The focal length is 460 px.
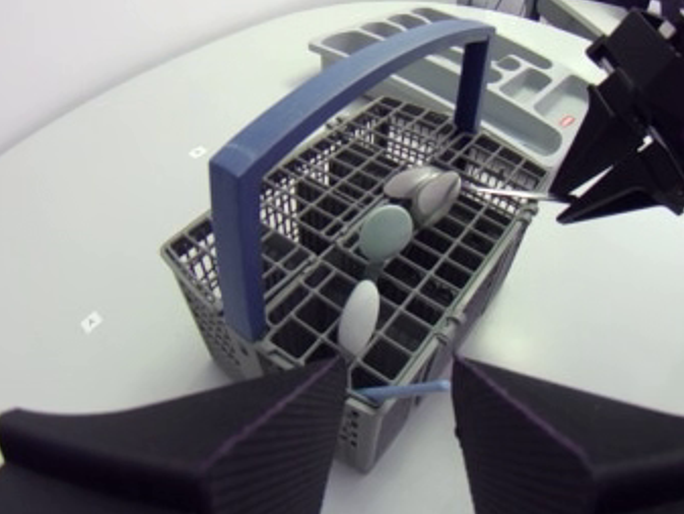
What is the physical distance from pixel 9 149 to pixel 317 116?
615 mm

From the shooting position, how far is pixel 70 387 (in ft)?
1.00

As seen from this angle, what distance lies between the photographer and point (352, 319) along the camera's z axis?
0.625 feet

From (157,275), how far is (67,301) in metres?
0.09

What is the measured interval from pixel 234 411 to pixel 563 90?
2.276 ft

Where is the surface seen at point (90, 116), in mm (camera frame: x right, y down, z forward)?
(-359, -191, 557)

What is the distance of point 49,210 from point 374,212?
0.42 metres

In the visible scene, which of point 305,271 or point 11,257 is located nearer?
point 305,271

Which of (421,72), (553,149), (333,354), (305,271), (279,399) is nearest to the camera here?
(279,399)

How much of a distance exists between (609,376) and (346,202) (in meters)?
0.25

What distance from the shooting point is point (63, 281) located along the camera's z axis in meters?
0.37

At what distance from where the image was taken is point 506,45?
64.8 centimetres

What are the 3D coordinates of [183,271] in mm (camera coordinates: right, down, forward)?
(-82, 8, 229)

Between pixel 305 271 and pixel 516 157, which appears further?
pixel 516 157

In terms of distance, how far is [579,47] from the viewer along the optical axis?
2.602ft

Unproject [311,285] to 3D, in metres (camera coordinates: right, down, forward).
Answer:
(-0.015, 0.014, 0.231)

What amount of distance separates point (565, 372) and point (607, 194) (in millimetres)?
156

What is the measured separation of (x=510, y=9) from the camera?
1415 millimetres

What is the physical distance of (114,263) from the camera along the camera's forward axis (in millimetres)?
389

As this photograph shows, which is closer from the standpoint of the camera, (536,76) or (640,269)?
(640,269)

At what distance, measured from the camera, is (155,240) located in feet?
1.34

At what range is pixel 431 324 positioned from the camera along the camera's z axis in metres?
0.22

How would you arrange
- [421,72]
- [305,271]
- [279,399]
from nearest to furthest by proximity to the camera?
[279,399] → [305,271] → [421,72]
